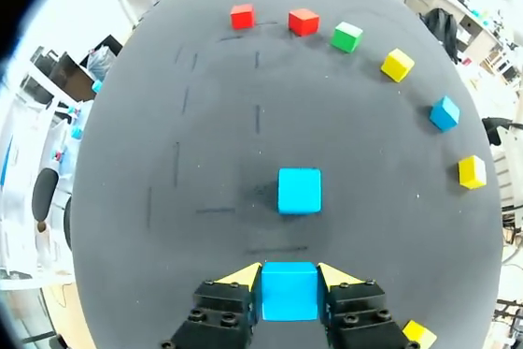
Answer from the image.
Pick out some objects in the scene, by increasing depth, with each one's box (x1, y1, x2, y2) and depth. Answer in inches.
yellow cube: [381, 49, 415, 82], 7.0 in
green cube: [331, 22, 362, 52], 7.2 in

